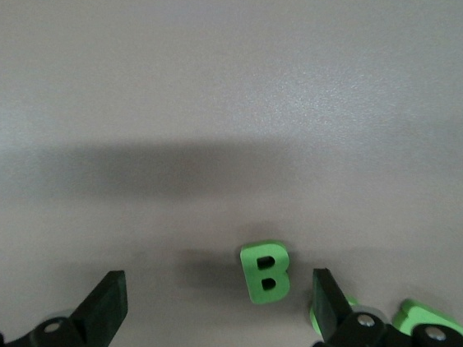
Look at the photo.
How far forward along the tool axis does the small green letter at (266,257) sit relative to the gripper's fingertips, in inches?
0.3
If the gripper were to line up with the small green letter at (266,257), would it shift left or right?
right
